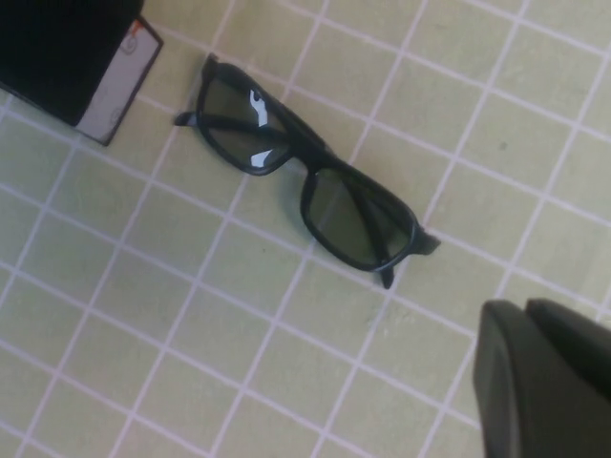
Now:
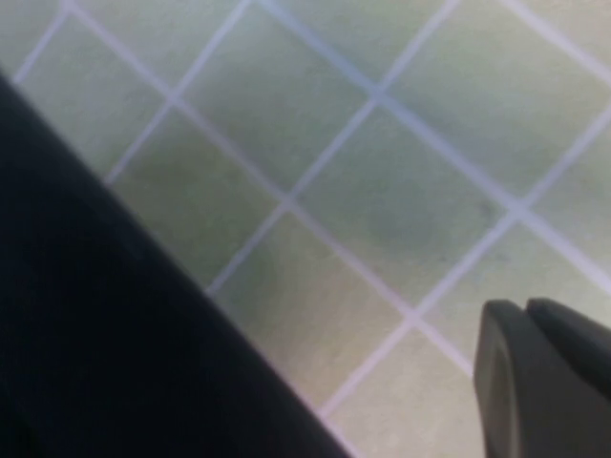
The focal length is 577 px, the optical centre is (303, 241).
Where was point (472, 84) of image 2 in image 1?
out of view
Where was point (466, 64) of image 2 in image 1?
out of view
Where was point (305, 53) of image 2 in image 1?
out of view
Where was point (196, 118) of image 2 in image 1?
out of view
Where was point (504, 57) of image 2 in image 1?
out of view
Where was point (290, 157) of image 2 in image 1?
out of view
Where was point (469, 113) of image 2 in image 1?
out of view
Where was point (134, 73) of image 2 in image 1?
out of view
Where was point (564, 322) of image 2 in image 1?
on the gripper
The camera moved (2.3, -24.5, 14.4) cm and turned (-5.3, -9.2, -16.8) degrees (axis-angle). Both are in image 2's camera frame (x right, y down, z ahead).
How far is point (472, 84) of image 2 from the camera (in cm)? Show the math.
Match in image 1: out of view, so can't triangulate
Depth ≈ 16.2 cm
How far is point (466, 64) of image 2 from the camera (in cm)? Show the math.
Match in image 1: out of view, so can't triangulate
Depth ≈ 16.3 cm
